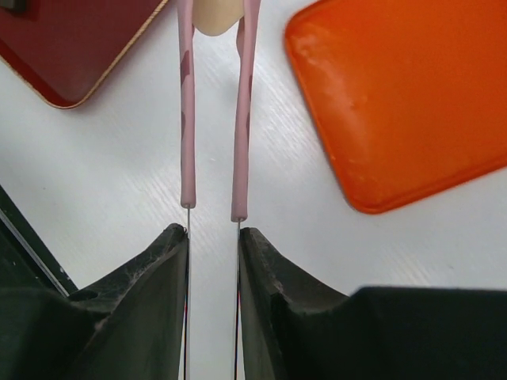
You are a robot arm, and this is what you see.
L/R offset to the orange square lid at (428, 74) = 7.0 inches to the right.
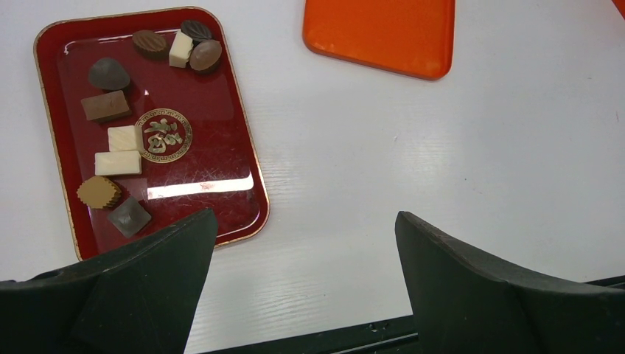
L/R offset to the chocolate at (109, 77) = 7.4 inches to the left.
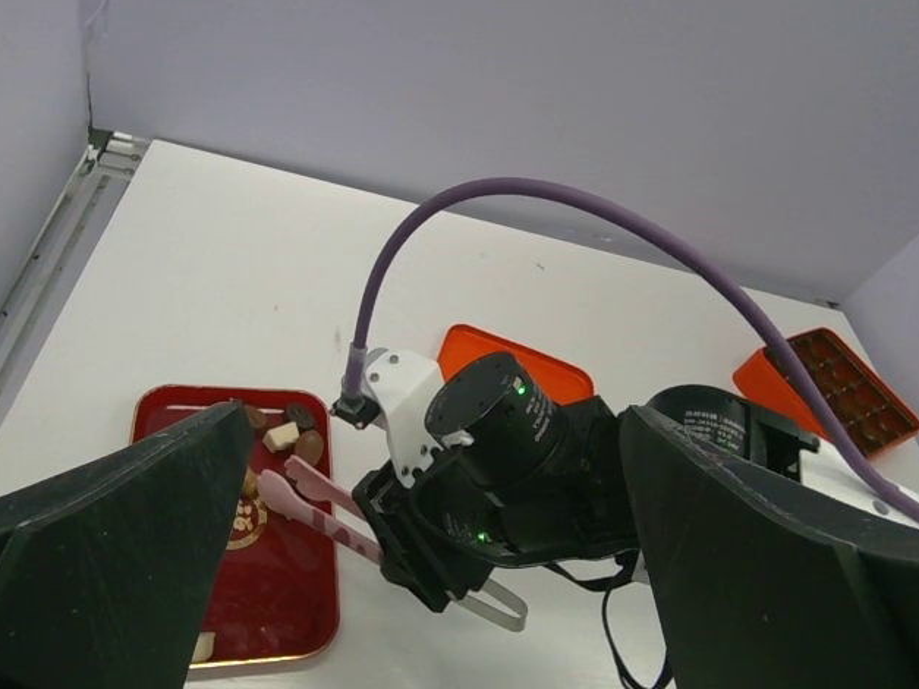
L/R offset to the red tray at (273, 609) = 5.5 inches to the left.
